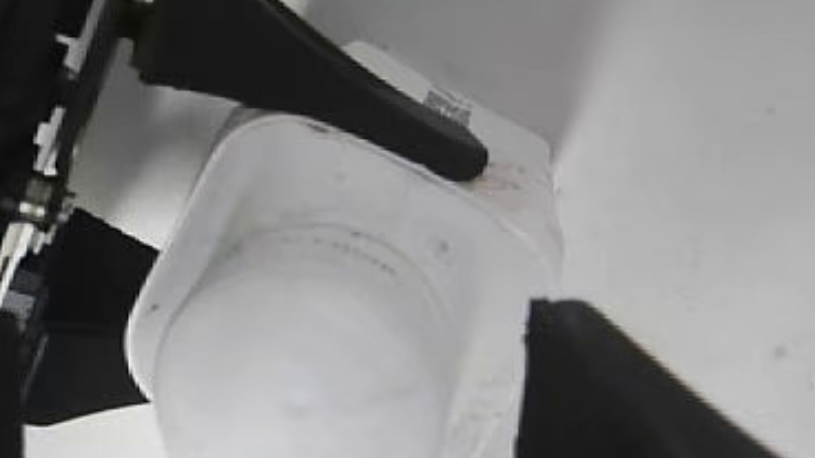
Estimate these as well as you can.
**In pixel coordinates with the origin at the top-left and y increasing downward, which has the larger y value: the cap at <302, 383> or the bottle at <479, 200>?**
the cap

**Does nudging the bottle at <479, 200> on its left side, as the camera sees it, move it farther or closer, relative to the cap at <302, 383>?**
farther

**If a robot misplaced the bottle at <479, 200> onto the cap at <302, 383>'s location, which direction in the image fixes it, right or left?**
right

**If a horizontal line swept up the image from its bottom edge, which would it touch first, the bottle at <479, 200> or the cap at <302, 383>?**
the cap

